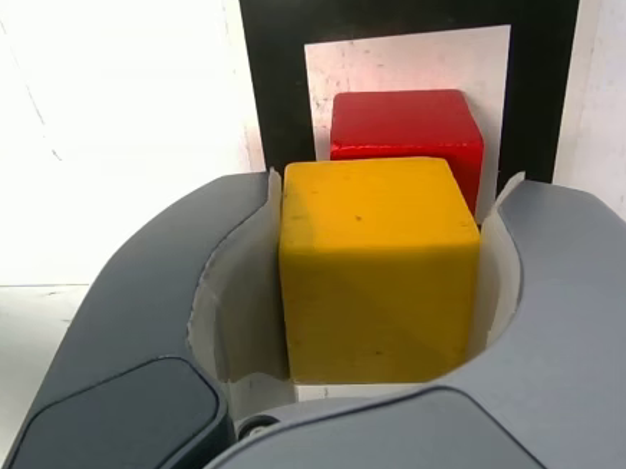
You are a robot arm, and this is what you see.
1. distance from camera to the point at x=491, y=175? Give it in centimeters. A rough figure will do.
approximately 20 centimeters
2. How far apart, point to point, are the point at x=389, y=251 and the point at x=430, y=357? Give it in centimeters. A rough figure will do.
approximately 3 centimeters
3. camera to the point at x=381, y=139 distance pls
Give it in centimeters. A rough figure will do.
approximately 15 centimeters
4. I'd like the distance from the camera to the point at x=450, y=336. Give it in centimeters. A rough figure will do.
approximately 12 centimeters
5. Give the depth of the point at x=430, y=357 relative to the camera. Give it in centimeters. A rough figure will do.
approximately 12 centimeters
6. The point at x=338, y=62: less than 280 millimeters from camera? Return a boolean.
true
